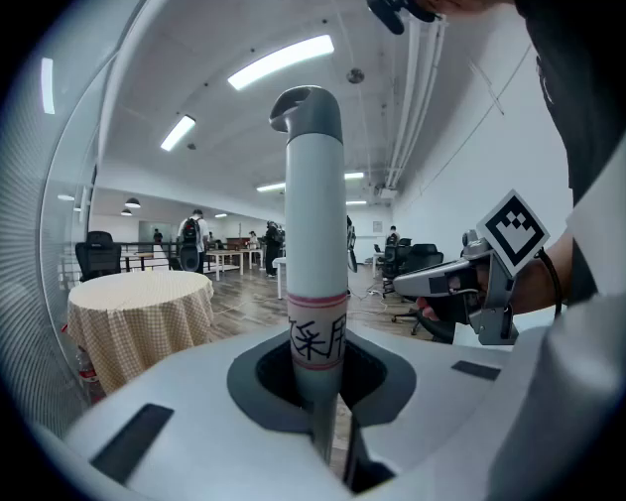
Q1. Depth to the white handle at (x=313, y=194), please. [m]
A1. 0.047 metres

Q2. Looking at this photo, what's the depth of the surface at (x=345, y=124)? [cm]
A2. 253.8 centimetres

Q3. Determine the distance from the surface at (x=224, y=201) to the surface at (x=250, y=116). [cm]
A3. 283.2 centimetres

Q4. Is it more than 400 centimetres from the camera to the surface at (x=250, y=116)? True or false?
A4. false

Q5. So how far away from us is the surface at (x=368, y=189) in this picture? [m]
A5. 5.400 metres

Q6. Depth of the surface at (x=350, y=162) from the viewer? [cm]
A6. 389.4 centimetres

